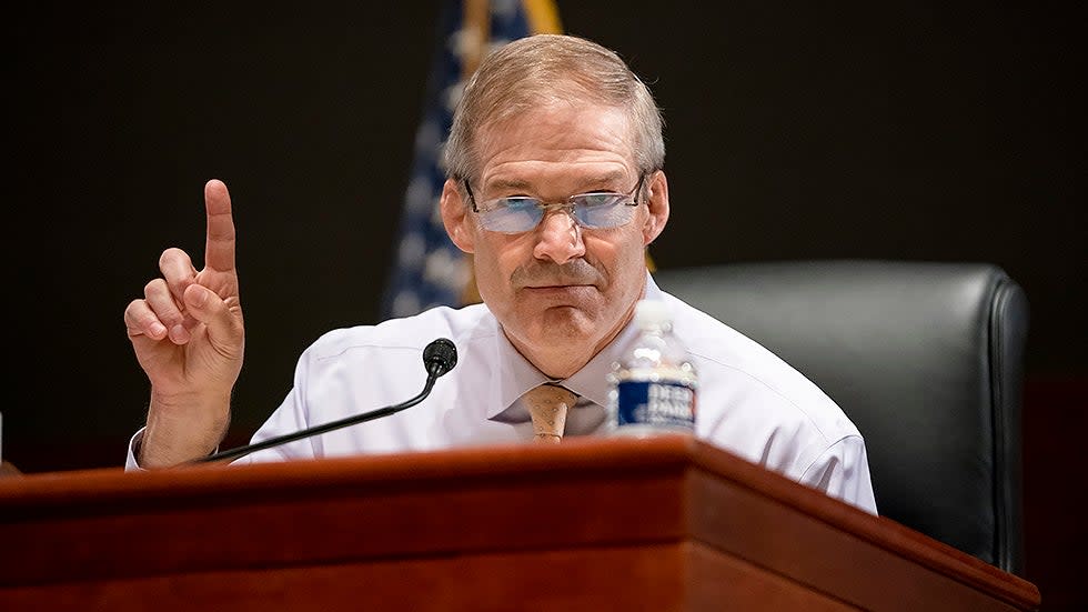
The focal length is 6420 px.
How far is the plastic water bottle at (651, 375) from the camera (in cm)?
453.2
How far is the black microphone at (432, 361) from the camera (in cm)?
476.2
